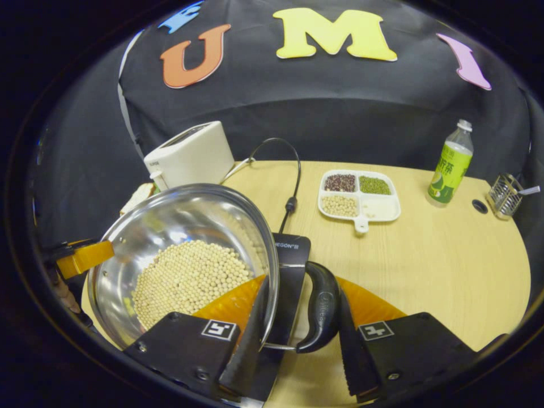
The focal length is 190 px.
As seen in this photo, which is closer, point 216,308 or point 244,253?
point 216,308

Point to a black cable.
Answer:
[291,205]

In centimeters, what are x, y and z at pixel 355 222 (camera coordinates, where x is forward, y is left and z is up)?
(27.9, -13.7, -3.4)

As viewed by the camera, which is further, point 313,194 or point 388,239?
point 313,194

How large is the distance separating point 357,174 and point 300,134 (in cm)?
27.4

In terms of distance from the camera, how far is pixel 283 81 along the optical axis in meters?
0.443

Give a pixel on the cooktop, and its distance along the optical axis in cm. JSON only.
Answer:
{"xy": [292, 258], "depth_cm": 20.2}

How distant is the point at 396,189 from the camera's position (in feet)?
1.107

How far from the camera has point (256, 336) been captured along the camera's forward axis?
6.9cm

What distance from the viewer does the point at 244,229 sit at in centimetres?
19.7

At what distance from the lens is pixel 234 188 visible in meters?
0.450

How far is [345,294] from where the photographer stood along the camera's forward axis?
97 mm

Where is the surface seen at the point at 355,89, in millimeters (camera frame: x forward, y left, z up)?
(395, -228, 388)

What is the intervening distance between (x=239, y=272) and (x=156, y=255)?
15.3 cm

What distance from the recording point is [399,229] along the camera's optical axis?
0.260 meters

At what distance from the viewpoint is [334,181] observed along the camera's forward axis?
0.383 m

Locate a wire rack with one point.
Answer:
[506,192]

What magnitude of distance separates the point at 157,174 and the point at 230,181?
202 millimetres

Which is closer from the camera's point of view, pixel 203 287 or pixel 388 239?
pixel 203 287

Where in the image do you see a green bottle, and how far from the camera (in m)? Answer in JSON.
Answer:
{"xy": [449, 164], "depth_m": 0.206}
